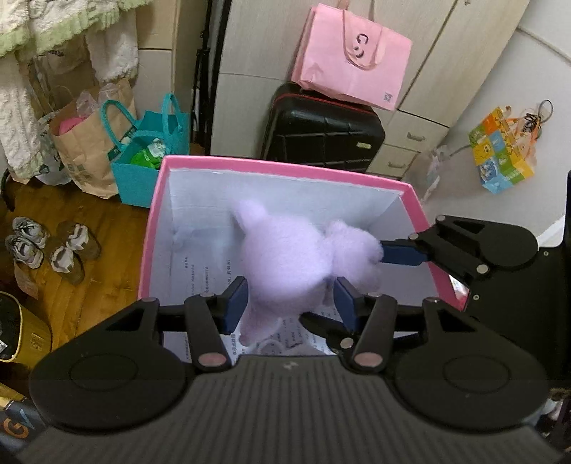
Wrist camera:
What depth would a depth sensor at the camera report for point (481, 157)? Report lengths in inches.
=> 30.4 in.
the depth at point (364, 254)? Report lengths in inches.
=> 6.9 in.
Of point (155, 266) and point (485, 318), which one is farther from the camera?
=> Point (155, 266).
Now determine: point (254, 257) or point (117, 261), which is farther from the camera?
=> Point (117, 261).
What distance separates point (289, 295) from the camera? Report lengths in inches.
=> 5.8 in.
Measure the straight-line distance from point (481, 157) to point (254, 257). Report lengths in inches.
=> 39.0 in.
